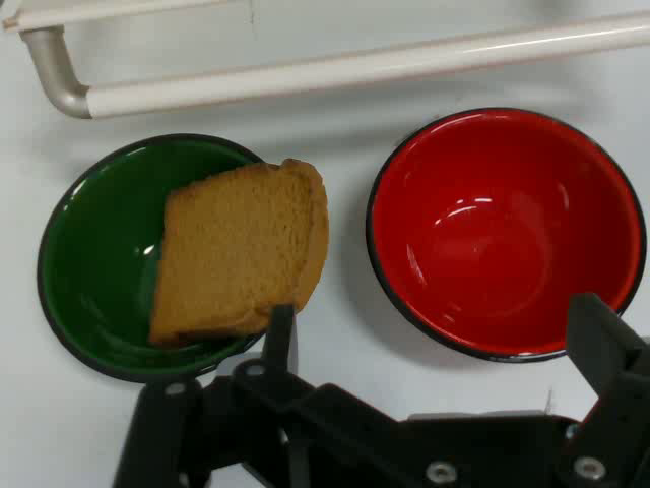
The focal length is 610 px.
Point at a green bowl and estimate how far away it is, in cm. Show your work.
Pixel: (89, 264)
Opposite edges: (143, 381), (151, 138)
Size in the image = √((151 - 143)² + (381 - 138)²) = 243 px
Physical size ≈ 14.6 cm
Distance = focal length × physical size / size in the image = 610 × 14.6 / 243 = 36.7 cm
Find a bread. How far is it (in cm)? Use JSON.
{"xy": [239, 251], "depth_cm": 33.8}
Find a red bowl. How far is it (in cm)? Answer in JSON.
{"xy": [505, 231], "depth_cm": 39.2}
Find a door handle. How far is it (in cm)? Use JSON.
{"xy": [335, 69], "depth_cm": 31.7}
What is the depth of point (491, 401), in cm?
36.4
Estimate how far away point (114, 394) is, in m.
0.377
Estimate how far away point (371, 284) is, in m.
0.395
